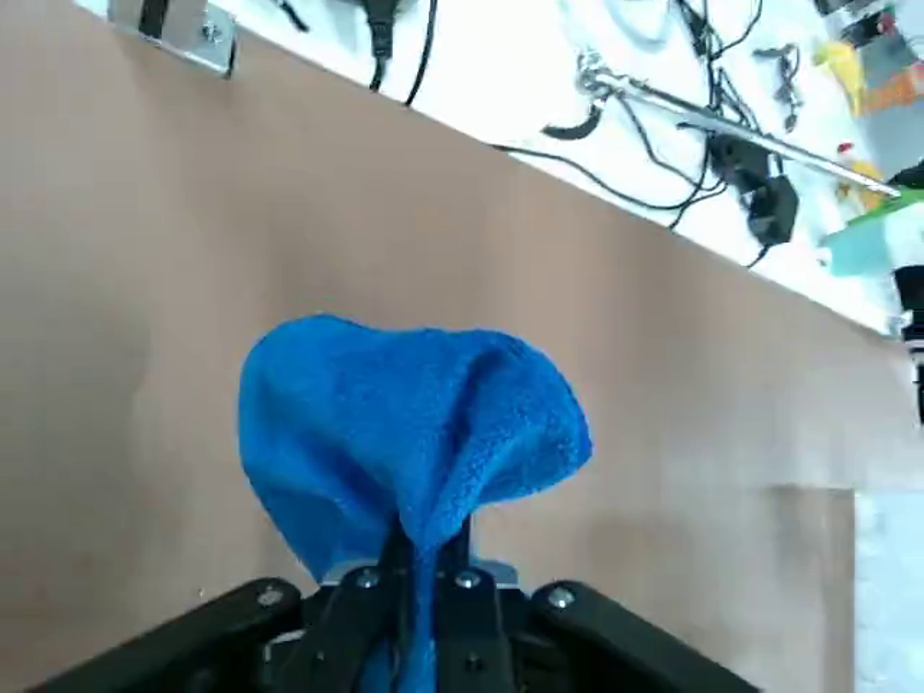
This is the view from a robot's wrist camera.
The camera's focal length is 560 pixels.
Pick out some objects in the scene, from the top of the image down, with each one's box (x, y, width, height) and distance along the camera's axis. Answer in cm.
1. black cable: [718, 68, 43, 63]; 78.3 cm
2. black power adapter: [707, 134, 91, 114]; 80.0 cm

